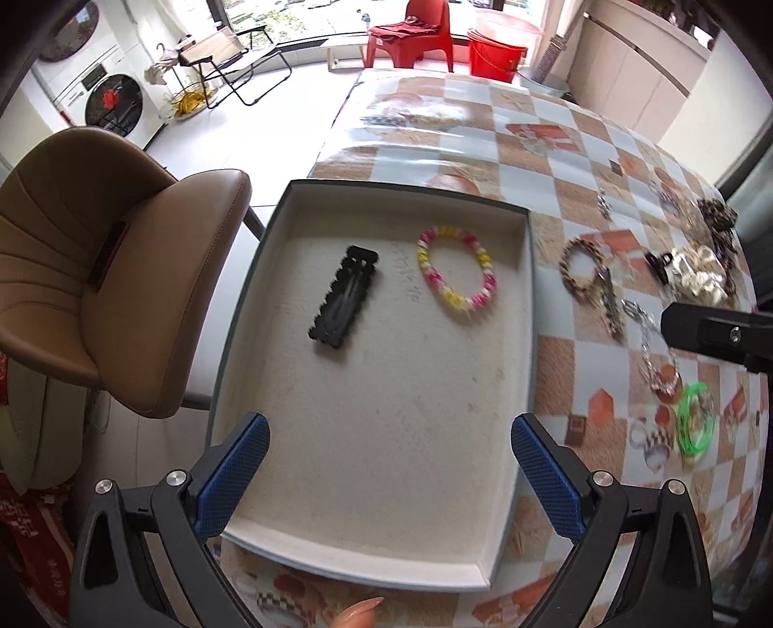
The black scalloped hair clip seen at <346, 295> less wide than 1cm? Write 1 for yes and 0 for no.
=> 0
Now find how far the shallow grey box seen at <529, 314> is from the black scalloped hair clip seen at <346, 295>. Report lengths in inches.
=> It's about 5.3in.
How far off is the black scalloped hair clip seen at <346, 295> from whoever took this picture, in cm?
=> About 22.3cm from the camera.
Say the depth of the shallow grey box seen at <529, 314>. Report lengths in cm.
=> The camera is 19.5cm from the shallow grey box seen at <529, 314>.
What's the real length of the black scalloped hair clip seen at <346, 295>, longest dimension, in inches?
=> About 3.2in, I think.
